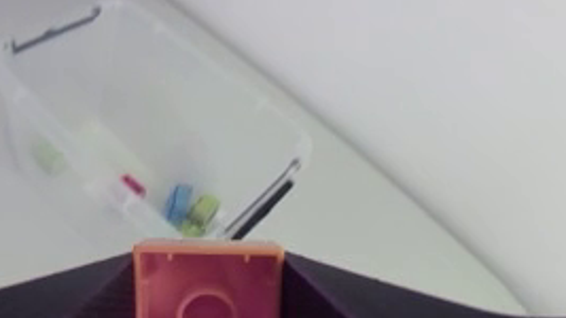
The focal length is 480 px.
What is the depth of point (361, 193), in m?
0.678
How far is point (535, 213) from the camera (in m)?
0.575
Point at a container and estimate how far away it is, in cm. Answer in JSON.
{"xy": [160, 151], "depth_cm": 58.6}
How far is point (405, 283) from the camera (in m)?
0.587
